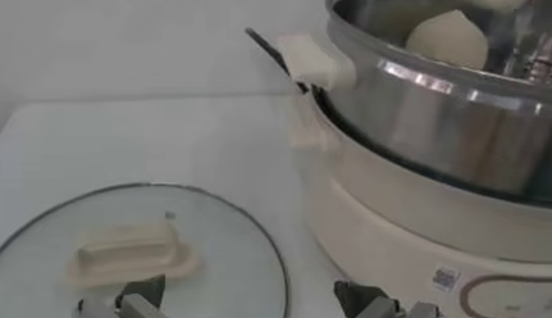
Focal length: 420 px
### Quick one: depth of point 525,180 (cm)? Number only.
28.4

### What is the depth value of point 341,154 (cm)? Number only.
35.7

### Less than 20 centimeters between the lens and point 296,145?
nope

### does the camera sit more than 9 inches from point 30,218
yep

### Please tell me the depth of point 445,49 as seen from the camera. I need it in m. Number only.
0.403

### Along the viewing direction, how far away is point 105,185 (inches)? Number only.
18.7

